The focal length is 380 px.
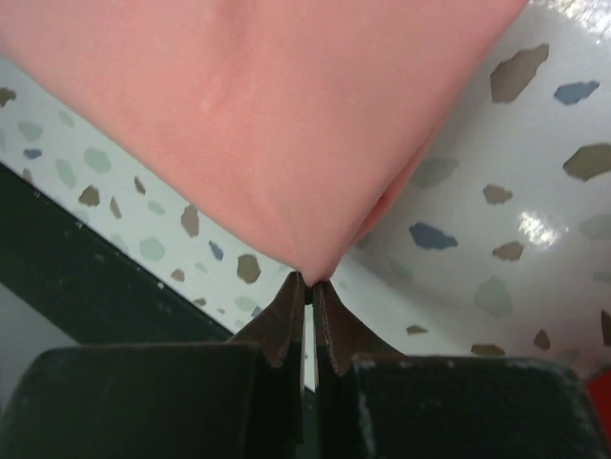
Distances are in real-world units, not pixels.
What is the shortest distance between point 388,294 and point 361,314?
19mm

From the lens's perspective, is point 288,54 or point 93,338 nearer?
point 288,54

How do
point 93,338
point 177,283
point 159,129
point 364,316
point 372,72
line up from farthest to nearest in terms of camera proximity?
point 93,338 > point 177,283 > point 364,316 > point 159,129 > point 372,72

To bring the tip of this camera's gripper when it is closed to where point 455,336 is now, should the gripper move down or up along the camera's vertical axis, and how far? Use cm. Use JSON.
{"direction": "down", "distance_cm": 2.8}

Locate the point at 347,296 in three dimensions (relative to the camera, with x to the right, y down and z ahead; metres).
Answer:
(0.017, 0.030, 0.185)

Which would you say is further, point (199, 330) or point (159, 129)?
point (199, 330)

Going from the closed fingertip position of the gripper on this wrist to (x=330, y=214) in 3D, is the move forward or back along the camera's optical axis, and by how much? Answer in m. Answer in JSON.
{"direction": "back", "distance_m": 0.022}

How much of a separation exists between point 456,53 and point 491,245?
74 millimetres

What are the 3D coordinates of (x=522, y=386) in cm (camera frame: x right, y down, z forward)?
(1.8, 1.3, 3.1)

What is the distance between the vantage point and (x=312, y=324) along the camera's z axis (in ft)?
0.310

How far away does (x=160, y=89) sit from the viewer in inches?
5.68

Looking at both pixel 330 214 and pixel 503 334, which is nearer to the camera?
pixel 330 214

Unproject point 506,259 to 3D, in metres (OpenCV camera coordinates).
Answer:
(0.077, 0.010, 0.149)

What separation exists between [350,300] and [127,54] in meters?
0.143

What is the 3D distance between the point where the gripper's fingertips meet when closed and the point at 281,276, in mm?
49

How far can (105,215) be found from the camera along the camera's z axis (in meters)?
0.226

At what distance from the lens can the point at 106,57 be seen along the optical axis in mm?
150

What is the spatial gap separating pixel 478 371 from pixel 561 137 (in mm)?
125

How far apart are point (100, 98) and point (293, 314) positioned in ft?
0.418

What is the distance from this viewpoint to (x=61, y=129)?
8.27 inches

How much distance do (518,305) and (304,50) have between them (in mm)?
130

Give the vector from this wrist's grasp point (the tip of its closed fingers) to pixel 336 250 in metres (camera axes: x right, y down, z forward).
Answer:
(0.009, -0.013, -0.021)

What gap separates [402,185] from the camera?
147mm

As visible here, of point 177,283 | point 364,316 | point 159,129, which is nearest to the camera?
point 159,129

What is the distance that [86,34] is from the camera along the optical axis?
15.1cm

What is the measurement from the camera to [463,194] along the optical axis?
145 mm

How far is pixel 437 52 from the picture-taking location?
4.47 inches
